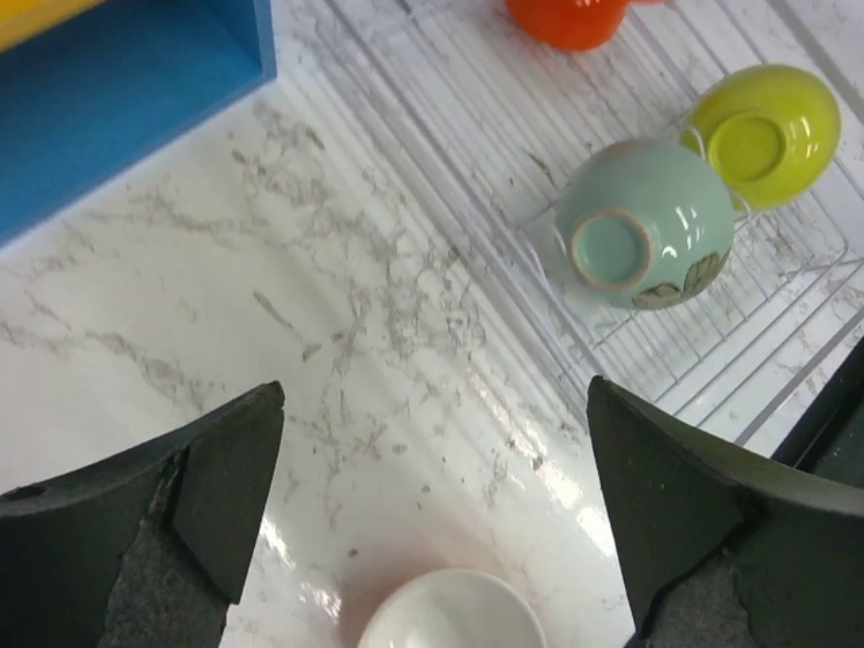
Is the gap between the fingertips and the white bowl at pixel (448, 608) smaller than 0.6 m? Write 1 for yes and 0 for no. 1
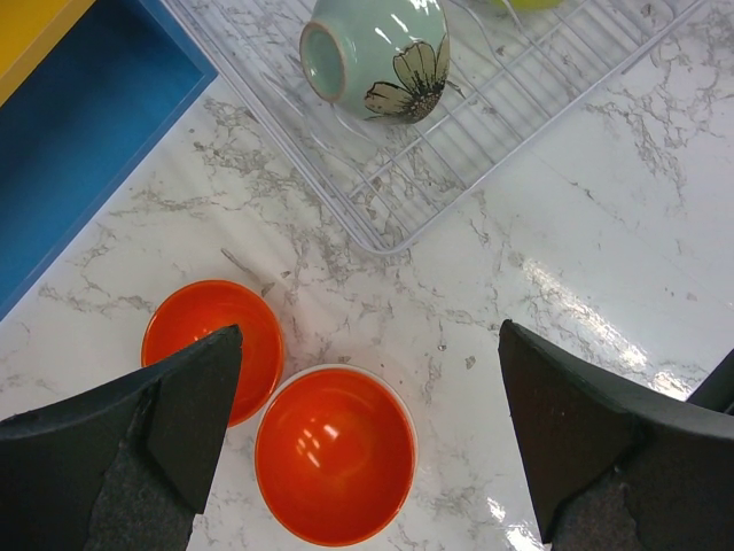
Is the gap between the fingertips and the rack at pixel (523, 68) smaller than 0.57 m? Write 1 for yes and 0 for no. 1
